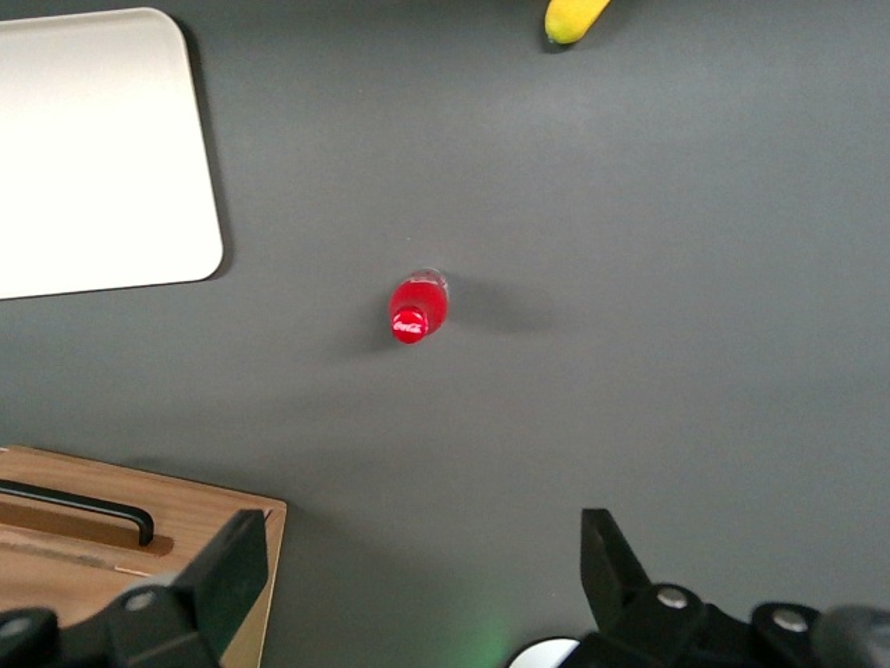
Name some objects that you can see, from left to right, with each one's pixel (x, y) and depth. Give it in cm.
wooden box: [73, 562], 45.7 cm
white tray: [106, 183], 54.4 cm
red coca-cola bottle: [419, 305], 42.5 cm

